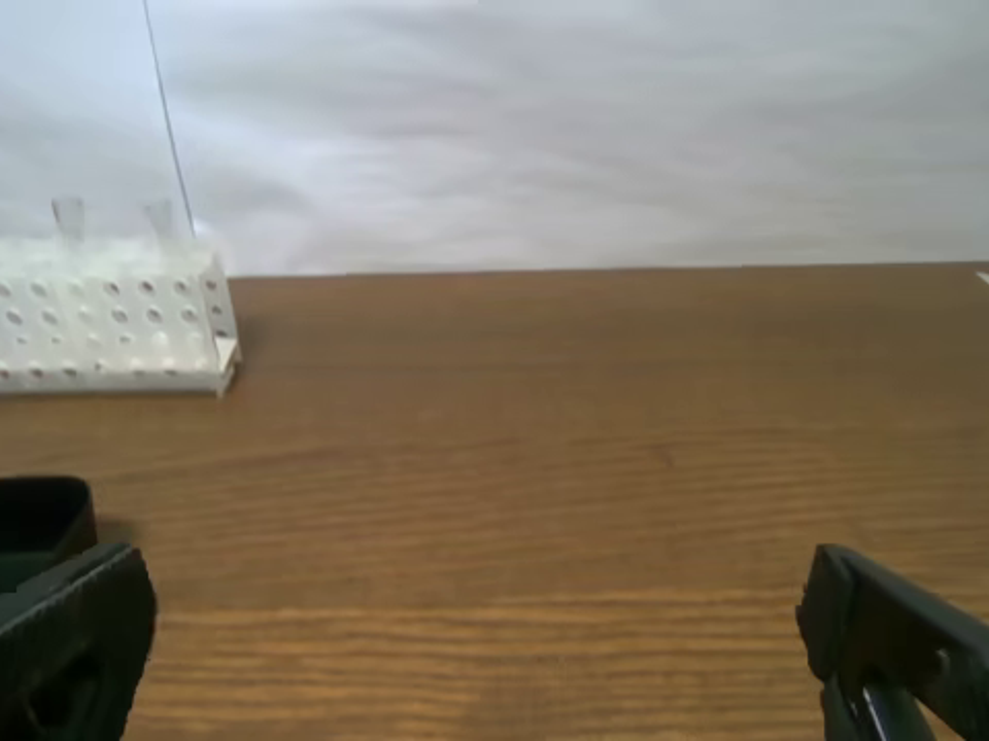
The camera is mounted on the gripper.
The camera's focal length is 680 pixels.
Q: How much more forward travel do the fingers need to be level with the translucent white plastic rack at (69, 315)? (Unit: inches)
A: The gripper's remaining advance to be level with the translucent white plastic rack at (69, 315) is 11.5 inches.
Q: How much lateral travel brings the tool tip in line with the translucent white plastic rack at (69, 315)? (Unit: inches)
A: In the left-right direction, the translucent white plastic rack at (69, 315) is displaced from the claw by 11.0 inches to the left.
